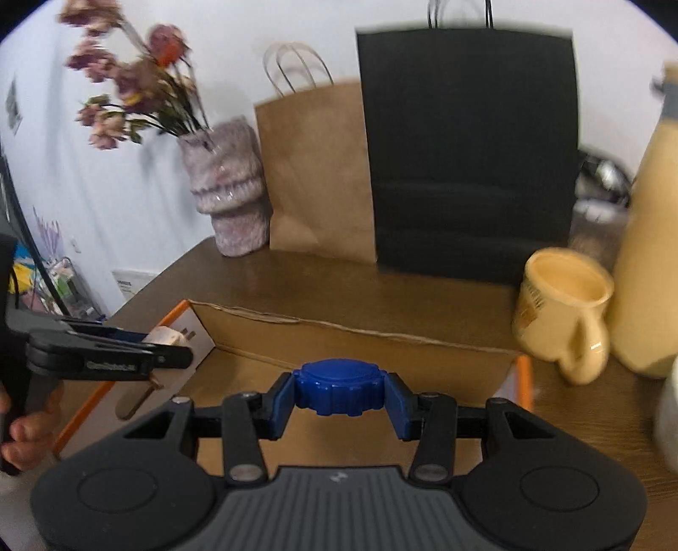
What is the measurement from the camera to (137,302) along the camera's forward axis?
0.486 meters

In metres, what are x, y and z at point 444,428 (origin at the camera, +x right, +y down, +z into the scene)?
(0.027, 0.032, 0.076)

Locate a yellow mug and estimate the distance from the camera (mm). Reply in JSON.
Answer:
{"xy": [563, 313], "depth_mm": 232}

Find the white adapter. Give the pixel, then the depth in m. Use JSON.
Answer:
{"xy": [167, 335], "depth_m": 0.238}

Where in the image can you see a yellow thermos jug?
(652, 237)

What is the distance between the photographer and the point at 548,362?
0.265m

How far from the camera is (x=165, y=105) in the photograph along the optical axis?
1.163 feet

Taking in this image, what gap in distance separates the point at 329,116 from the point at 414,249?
222 mm

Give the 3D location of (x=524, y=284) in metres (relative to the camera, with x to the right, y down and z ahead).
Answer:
(0.183, -0.022, 0.275)

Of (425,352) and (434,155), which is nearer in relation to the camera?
(425,352)

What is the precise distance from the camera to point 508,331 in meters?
0.312

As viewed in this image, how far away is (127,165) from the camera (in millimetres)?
678

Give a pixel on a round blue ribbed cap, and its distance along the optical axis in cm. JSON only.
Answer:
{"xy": [339, 385], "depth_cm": 12.8}

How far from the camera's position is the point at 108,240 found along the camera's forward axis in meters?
0.955

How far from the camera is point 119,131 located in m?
0.370

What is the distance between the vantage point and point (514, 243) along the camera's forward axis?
0.337 meters

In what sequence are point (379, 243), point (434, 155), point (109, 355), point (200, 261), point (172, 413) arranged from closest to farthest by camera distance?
point (172, 413) → point (109, 355) → point (434, 155) → point (379, 243) → point (200, 261)

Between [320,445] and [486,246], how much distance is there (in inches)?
11.60

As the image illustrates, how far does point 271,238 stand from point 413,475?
0.534 metres

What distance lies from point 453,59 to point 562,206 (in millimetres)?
203

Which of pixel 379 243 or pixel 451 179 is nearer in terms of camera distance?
pixel 451 179
